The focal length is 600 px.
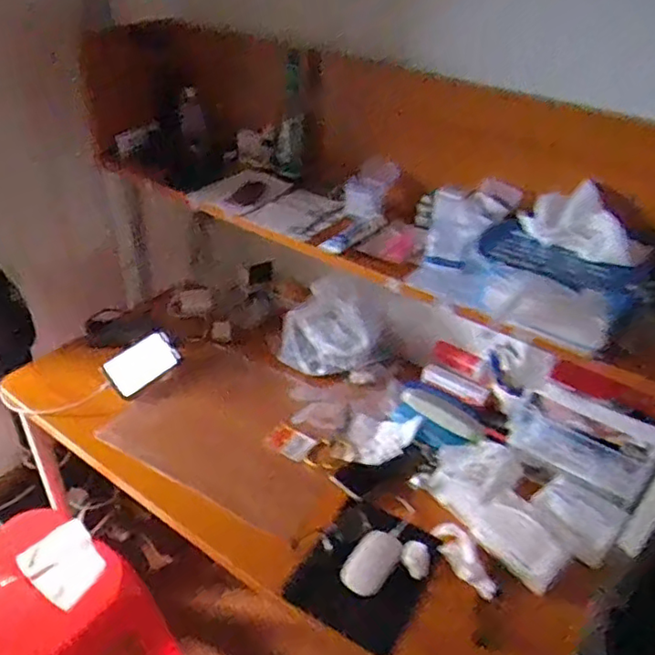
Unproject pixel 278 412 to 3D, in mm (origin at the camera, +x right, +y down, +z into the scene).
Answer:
(-95, 165, 1159)

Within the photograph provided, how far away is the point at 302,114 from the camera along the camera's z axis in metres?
1.090

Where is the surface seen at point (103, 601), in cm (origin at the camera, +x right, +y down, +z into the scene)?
(-41.9, 51.3, 111.9)

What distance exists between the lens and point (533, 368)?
1036 mm

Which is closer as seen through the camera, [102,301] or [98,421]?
[98,421]

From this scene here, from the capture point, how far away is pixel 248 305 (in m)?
1.325

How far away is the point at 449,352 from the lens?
46.66 inches

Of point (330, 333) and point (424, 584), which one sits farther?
point (330, 333)

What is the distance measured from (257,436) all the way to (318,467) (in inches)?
6.20

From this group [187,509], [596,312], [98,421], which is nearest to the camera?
[596,312]

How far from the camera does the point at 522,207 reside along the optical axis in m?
0.873

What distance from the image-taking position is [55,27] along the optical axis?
1.266 m

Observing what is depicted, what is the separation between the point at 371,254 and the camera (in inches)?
37.69

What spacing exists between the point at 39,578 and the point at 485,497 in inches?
32.97

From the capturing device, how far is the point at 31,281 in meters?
1.514

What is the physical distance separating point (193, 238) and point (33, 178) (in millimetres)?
390

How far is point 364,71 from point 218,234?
52.3cm

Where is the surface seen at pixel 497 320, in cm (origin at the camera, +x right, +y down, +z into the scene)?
(23.7, -1.0, 83.2)

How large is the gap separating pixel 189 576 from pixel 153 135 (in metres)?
1.122

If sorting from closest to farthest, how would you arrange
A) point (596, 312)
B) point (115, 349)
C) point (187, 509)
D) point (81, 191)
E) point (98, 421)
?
point (596, 312) < point (187, 509) < point (98, 421) < point (115, 349) < point (81, 191)

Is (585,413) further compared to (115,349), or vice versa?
(115,349)

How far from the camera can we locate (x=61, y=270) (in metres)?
1.534

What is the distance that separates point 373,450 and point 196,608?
87.1 centimetres
